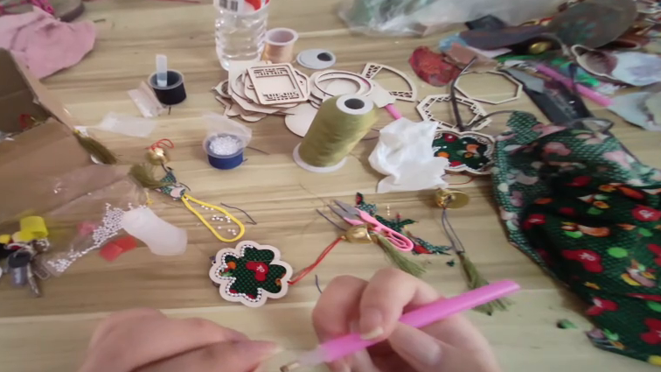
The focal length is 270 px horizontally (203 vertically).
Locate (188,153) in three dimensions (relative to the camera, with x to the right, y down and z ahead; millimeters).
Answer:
(-172, -57, 313)

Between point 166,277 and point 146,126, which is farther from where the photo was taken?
point 146,126

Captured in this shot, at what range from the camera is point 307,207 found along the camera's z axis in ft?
1.063

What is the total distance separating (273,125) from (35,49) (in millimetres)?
401

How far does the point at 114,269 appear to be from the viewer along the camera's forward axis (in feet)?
0.739

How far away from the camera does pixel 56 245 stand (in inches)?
8.11

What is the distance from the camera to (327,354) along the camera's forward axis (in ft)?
0.373

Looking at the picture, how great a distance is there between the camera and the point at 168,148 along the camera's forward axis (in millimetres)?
307

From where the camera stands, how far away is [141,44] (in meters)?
0.380

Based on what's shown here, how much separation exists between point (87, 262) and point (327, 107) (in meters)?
0.321

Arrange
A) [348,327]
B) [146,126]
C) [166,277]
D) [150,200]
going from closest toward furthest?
[348,327]
[166,277]
[150,200]
[146,126]

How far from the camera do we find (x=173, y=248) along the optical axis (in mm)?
225

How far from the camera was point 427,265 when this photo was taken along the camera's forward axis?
33.4cm

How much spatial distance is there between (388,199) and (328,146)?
0.351 ft

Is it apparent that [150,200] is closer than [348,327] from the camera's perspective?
No

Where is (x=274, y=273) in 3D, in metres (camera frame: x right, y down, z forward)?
(-0.054, 0.116, 0.274)

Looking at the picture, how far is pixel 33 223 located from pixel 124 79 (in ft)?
1.002

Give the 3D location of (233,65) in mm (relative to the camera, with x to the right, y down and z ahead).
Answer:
(-125, -216, 353)

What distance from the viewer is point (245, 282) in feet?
0.854

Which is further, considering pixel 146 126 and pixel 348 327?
pixel 146 126

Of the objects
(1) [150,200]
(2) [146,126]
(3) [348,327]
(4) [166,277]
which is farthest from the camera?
(2) [146,126]

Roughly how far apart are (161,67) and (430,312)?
0.406m

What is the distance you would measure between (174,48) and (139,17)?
13.7 cm
